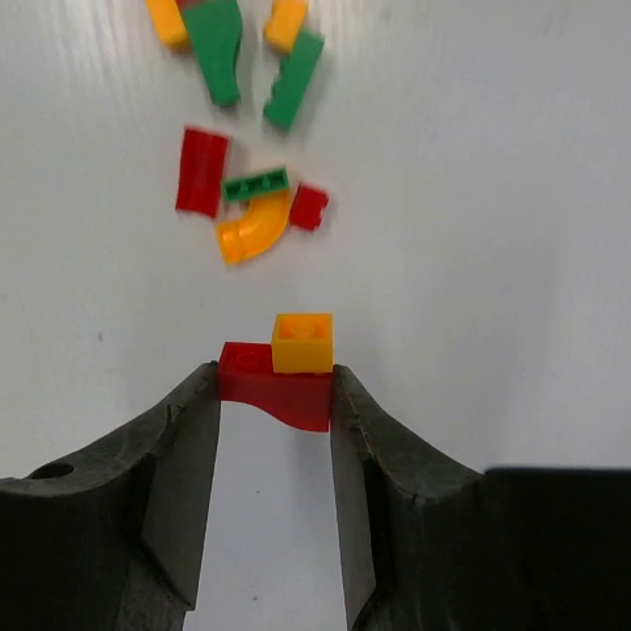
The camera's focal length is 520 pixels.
If the red lego at (205,150) were moved slightly rightward in the frame, would it get farther from the small yellow brick at (301,341) in the image?
A: yes
B: no

B

If the red lego at (205,150) were pushed sideways toward the image's middle, would it go right or left?
A: right
B: left

A

